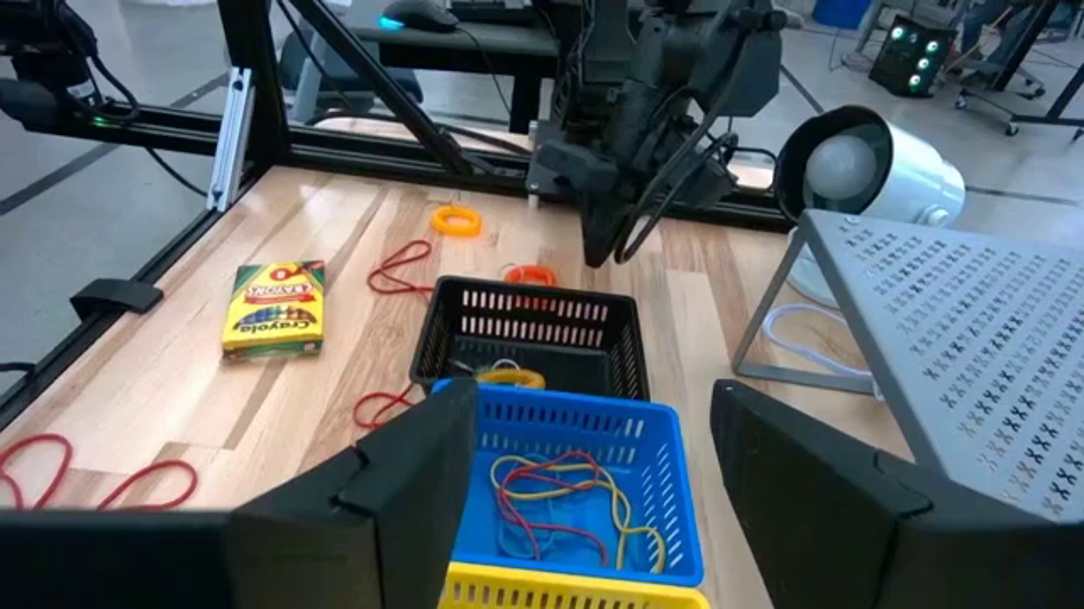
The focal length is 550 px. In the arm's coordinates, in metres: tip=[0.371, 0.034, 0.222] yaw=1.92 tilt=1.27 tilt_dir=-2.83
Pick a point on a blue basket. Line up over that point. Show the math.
Blue basket: pixel (568, 491)
Spot straight below the gripper: below the image
Gap right in the image ≈ 0.031 m
Gap up in the image ≈ 0.129 m
Image right, in the arm's axes = (cos(yaw), sin(yaw)) = (cos(1.92), sin(1.92)) = (-0.342, 0.940)
Image up, in the arm's axes = (-sin(yaw), cos(yaw)) = (-0.940, -0.342)
Move = gap right * image right + gap up * image up = 0.031 * (-0.342, 0.940) + 0.129 * (-0.940, -0.342) = (-0.132, -0.015) m
Goal = tip + move = (0.371, 0.034) + (-0.132, -0.015) = (0.239, 0.019) m
Length of the move = sqrt((-0.132)^2 + (-0.015)^2) = 0.133 m
Already lined up (within 0.02 m)? 0.133 >= 0.02, so no
